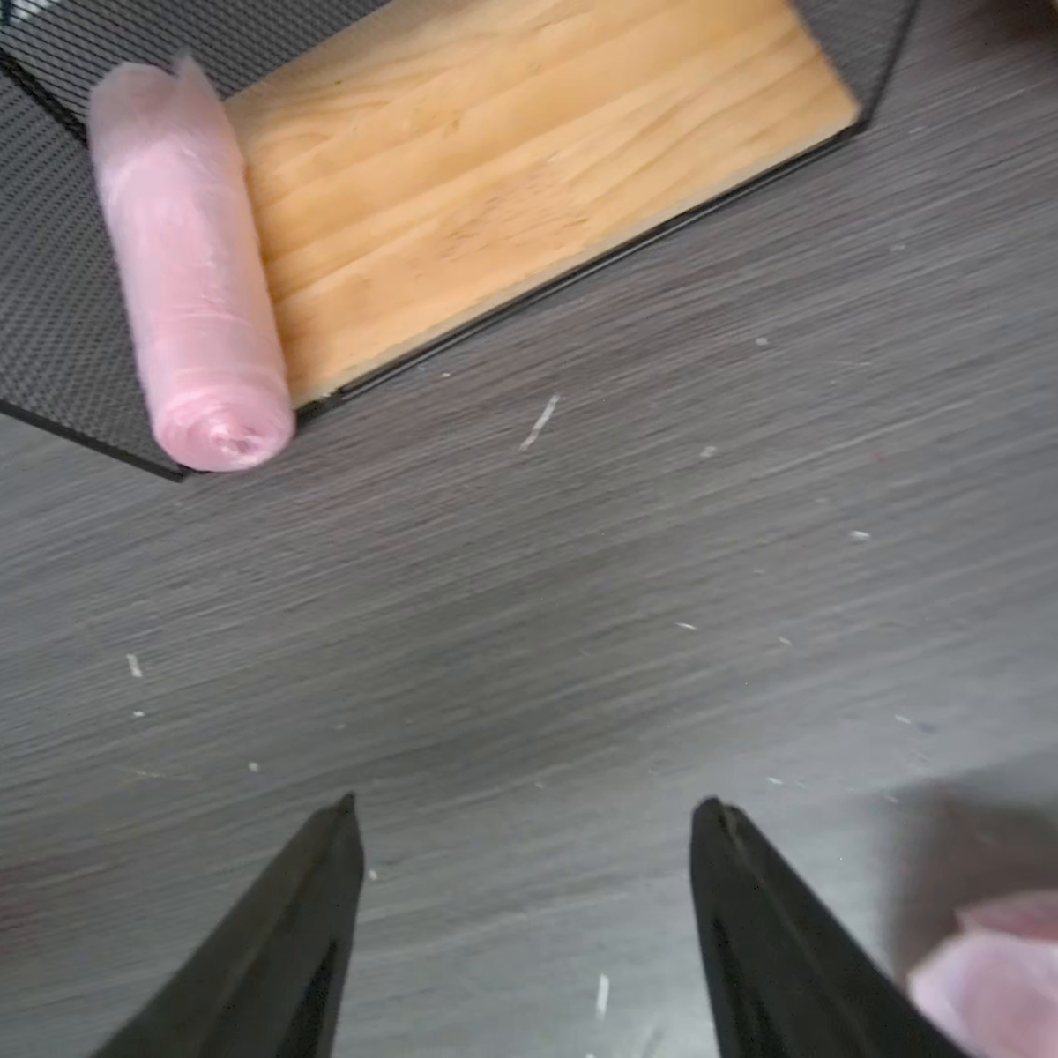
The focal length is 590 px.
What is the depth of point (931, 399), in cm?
19.2
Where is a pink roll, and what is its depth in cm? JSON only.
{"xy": [166, 148], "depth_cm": 20.7}
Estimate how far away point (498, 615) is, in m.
0.207
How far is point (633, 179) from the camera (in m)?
0.219
